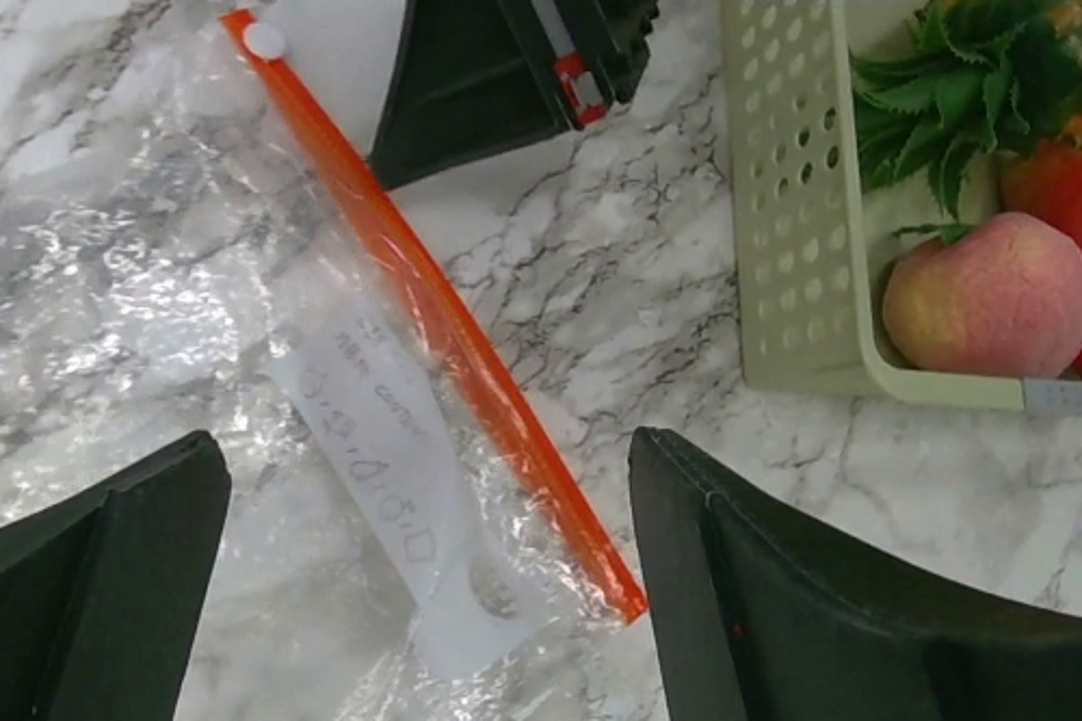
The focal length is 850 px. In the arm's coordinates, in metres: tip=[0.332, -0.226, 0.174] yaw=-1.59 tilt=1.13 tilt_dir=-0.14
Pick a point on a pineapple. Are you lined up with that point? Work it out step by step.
Pineapple: pixel (1033, 48)
Where the gripper would land if lowered vertically: (323, 498)
Error right in the picture ≈ 0.260 m
Error up in the picture ≈ 0.172 m
Picture right, in the arm's axes = (cos(yaw), sin(yaw)) = (cos(-1.59), sin(-1.59)) = (-0.019, -1.000)
Picture up, in the arm's axes = (-sin(yaw), cos(yaw)) = (1.000, -0.019)
Move = error right * picture right + error up * picture up = 0.260 * (-0.019, -1.000) + 0.172 * (1.000, -0.019) = (0.167, -0.263) m
Target = tip + move = (0.332, -0.226) + (0.167, -0.263) = (0.499, -0.489) m
Length of the move = sqrt(0.167^2 + (-0.263)^2) = 0.312 m
Lined up (within 0.02 m)? 0.312 >= 0.02, so no
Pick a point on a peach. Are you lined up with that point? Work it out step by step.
Peach: pixel (1000, 299)
Where the gripper would land if lowered vertically: (323, 498)
Error right in the picture ≈ 0.242 m
Error up in the picture ≈ 0.073 m
Picture right, in the arm's axes = (cos(yaw), sin(yaw)) = (cos(-1.59), sin(-1.59)) = (-0.019, -1.000)
Picture up, in the arm's axes = (-sin(yaw), cos(yaw)) = (1.000, -0.019)
Move = error right * picture right + error up * picture up = 0.242 * (-0.019, -1.000) + 0.073 * (1.000, -0.019) = (0.068, -0.243) m
Target = tip + move = (0.332, -0.226) + (0.068, -0.243) = (0.400, -0.469) m
Length of the move = sqrt(0.068^2 + (-0.243)^2) = 0.252 m
Lined up (within 0.02 m)? 0.252 >= 0.02, so no
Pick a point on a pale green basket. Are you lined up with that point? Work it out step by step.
Pale green basket: pixel (816, 250)
Where the gripper would land if lowered vertically: (323, 498)
Error right in the picture ≈ 0.167 m
Error up in the picture ≈ 0.088 m
Picture right, in the arm's axes = (cos(yaw), sin(yaw)) = (cos(-1.59), sin(-1.59)) = (-0.019, -1.000)
Picture up, in the arm's axes = (-sin(yaw), cos(yaw)) = (1.000, -0.019)
Move = error right * picture right + error up * picture up = 0.167 * (-0.019, -1.000) + 0.088 * (1.000, -0.019) = (0.085, -0.169) m
Target = tip + move = (0.332, -0.226) + (0.085, -0.169) = (0.417, -0.395) m
Length of the move = sqrt(0.085^2 + (-0.169)^2) = 0.189 m
Lined up (within 0.02 m)? 0.189 >= 0.02, so no
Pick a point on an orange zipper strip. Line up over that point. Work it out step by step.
Orange zipper strip: pixel (451, 332)
Where the gripper would land if lowered vertically: (323, 498)
Error right in the picture ≈ 0.044 m
Error up in the picture ≈ 0.062 m
Picture right, in the arm's axes = (cos(yaw), sin(yaw)) = (cos(-1.59), sin(-1.59)) = (-0.019, -1.000)
Picture up, in the arm's axes = (-sin(yaw), cos(yaw)) = (1.000, -0.019)
Move = error right * picture right + error up * picture up = 0.044 * (-0.019, -1.000) + 0.062 * (1.000, -0.019) = (0.061, -0.045) m
Target = tip + move = (0.332, -0.226) + (0.061, -0.045) = (0.393, -0.271) m
Length of the move = sqrt(0.061^2 + (-0.045)^2) = 0.076 m
Already lined up (within 0.02 m)? 0.076 >= 0.02, so no
